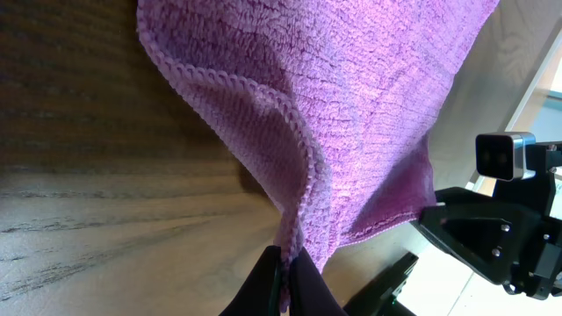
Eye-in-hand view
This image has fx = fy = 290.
Comparing how far point (387, 272) and point (242, 85) are from the camera, the farther is point (387, 272).
Point (170, 51) lies at roughly 83 mm from the camera.
In camera coordinates, point (515, 217) has a depth of 222 mm.
